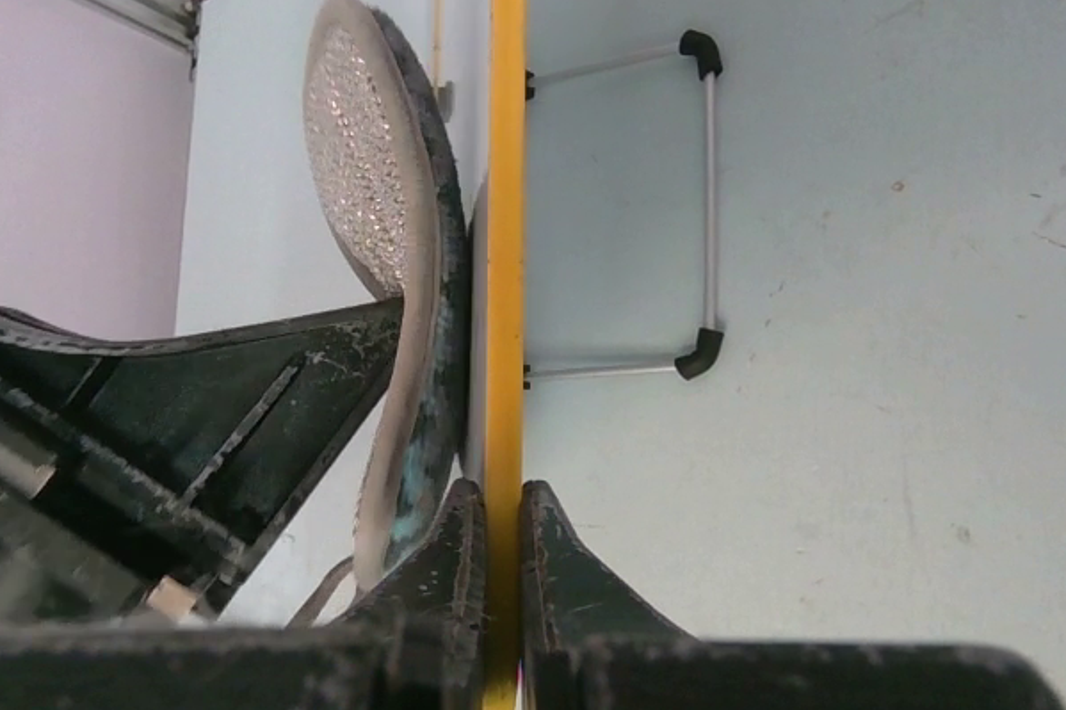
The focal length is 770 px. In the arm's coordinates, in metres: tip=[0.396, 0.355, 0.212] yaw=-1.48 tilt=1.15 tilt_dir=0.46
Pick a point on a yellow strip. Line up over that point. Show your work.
Yellow strip: pixel (509, 264)
Spot straight below the gripper: (824, 503)
Offset right in the picture ~ 0.018 m (measured parallel to the ground, though from here the point appears left of the landing spot)
Offset up in the picture ~ 0.039 m
Picture right, in the arm's axes = (cos(yaw), sin(yaw)) = (cos(-1.48), sin(-1.48)) = (0.091, -0.996)
Picture up, in the arm's axes = (-sin(yaw), cos(yaw)) = (0.996, 0.091)
Move = offset right * picture right + offset up * picture up = 0.018 * (0.091, -0.996) + 0.039 * (0.996, 0.091) = (0.040, -0.014) m
Goal = tip + move = (0.396, 0.355) + (0.040, -0.014) = (0.436, 0.341) m
Distance to move = sqrt(0.040**2 + (-0.014)**2) = 0.042 m
Lined up to begin with (within 0.02 m)? 0.042 >= 0.02, so no
